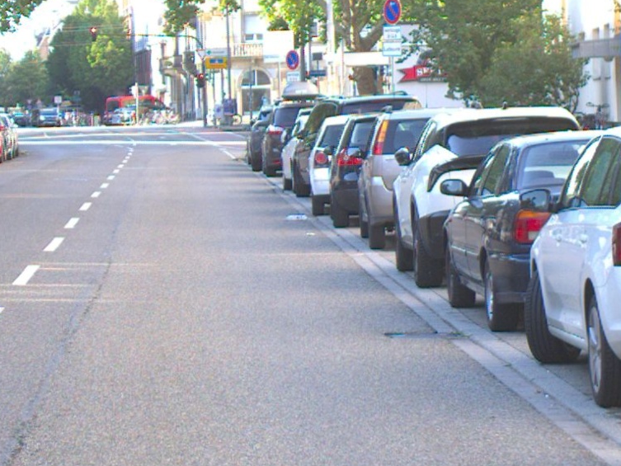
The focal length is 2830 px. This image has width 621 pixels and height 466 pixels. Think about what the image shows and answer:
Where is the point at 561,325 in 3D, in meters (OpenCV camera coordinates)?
(1.50, 0.55, 17.07)

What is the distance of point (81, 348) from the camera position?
62.8 ft

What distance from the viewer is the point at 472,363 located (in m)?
18.1

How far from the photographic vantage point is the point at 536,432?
46.3 ft

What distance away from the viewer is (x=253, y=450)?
1351 centimetres

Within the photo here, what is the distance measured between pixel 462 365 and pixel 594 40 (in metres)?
56.8

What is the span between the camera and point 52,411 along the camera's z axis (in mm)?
15230

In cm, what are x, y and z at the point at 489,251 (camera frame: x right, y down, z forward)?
(136, 13, 2150)

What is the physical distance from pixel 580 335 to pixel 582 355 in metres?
0.21

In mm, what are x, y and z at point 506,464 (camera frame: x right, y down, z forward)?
(887, 1042, 12879)

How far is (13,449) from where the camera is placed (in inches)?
530

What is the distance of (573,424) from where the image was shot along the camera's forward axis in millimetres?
14591

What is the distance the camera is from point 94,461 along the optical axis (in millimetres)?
12967

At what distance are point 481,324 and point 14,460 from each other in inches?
349

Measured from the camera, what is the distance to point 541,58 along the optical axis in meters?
73.7
